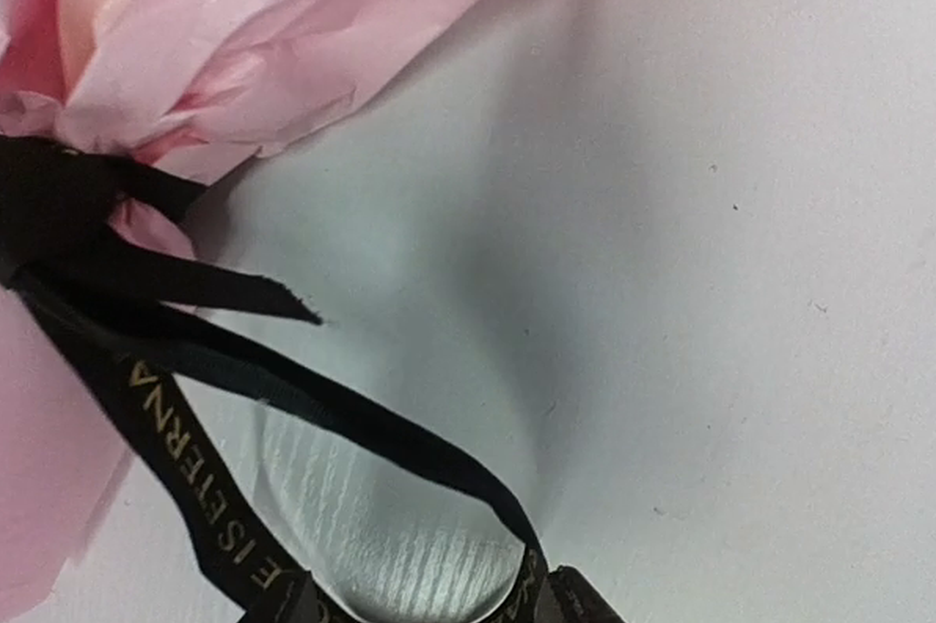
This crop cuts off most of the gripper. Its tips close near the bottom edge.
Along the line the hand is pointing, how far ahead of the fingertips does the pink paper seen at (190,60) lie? Approximately 0.054 metres.
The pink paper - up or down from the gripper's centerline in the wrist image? Up.
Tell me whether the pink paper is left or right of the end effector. Left.
